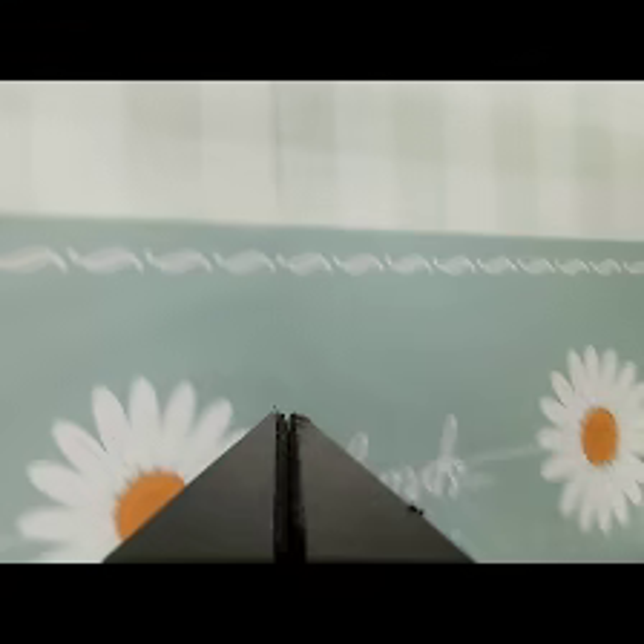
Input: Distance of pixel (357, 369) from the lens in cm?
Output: 38.3 cm
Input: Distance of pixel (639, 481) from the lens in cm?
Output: 49.4 cm
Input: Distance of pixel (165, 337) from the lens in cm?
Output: 33.0 cm
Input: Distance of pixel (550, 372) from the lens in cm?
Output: 45.7 cm
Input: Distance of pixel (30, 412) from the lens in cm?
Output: 29.9 cm
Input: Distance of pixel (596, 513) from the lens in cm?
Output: 47.0 cm
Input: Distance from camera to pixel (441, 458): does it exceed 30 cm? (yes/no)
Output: yes
